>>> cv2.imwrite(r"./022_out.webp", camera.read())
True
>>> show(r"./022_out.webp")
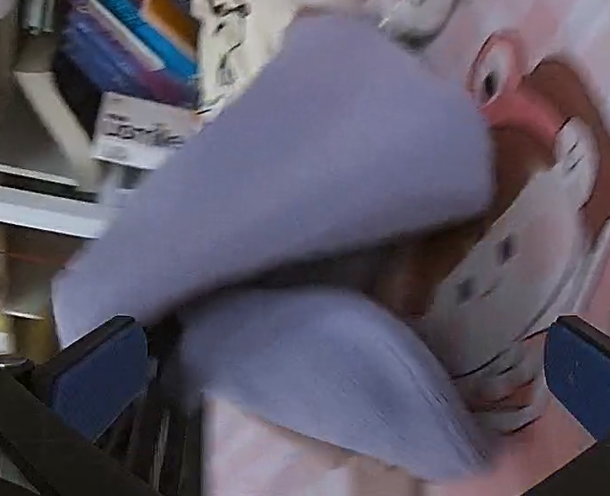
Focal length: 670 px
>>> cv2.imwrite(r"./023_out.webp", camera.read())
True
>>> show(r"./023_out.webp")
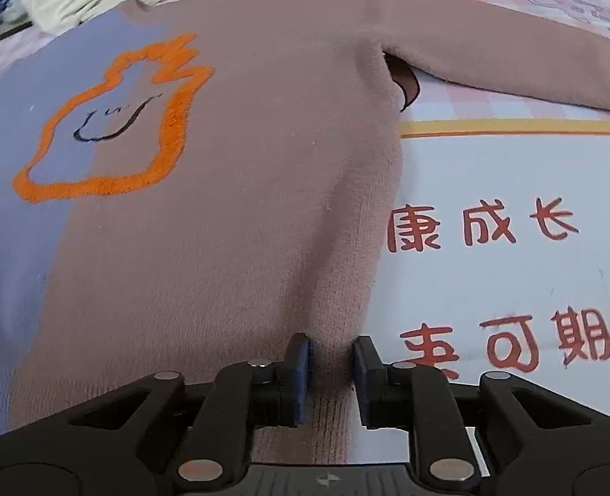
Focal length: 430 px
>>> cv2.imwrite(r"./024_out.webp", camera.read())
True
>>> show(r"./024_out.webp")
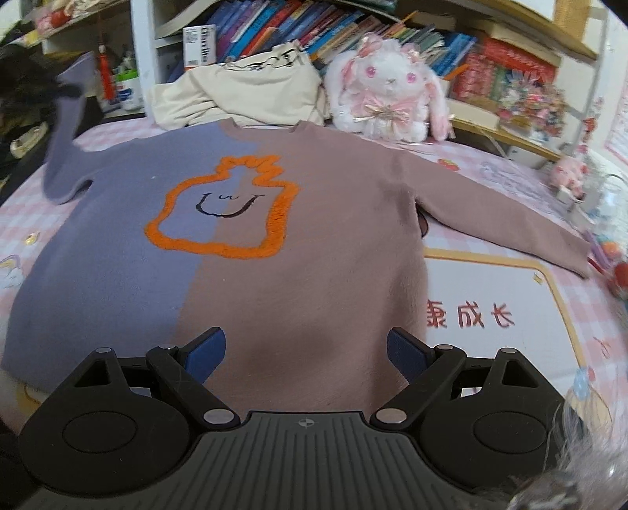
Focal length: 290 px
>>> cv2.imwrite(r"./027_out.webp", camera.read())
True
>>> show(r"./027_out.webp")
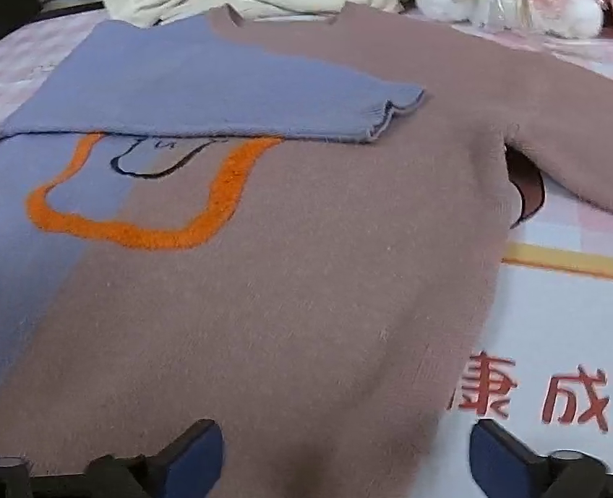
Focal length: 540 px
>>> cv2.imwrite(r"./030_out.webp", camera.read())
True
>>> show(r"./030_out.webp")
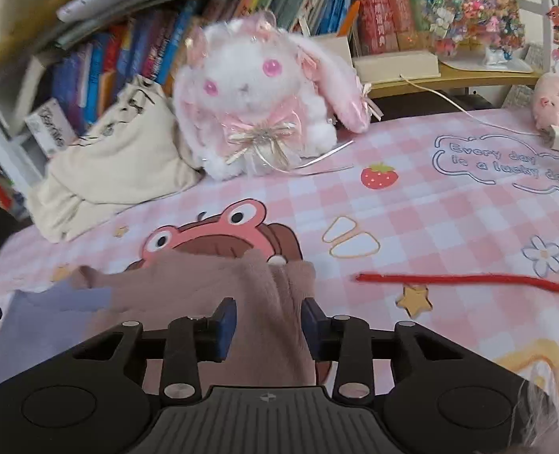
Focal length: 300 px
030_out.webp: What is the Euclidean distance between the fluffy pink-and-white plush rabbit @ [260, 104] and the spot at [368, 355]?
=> ~25.9 centimetres
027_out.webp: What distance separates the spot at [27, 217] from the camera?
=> ~28.8 centimetres
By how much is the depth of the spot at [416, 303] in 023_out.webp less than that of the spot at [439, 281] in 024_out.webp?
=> 6.2 centimetres
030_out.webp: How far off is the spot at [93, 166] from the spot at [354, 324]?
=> ~43.0 centimetres
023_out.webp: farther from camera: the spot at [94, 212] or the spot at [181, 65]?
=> the spot at [181, 65]
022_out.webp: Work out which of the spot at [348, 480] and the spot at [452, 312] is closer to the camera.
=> the spot at [452, 312]
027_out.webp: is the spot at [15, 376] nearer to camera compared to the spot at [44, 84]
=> yes
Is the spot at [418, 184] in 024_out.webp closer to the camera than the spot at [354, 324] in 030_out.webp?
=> no
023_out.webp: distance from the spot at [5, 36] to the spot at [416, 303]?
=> ~76.4 centimetres
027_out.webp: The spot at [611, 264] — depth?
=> ~21.9 centimetres
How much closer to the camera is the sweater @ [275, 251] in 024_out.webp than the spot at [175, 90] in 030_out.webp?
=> 5.4 centimetres
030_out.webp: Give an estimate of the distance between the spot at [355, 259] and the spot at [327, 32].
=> ~32.8 centimetres
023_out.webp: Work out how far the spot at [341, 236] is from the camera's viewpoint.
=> ~19.1 centimetres
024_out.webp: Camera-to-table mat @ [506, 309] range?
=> ~22.3 centimetres
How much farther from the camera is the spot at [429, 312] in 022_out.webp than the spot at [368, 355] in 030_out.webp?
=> 28.0 centimetres
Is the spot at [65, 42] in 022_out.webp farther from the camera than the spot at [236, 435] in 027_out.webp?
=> yes
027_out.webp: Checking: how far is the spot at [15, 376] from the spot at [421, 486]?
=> ~17.5 centimetres
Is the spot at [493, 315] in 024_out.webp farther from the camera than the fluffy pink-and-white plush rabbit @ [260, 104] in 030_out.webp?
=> no
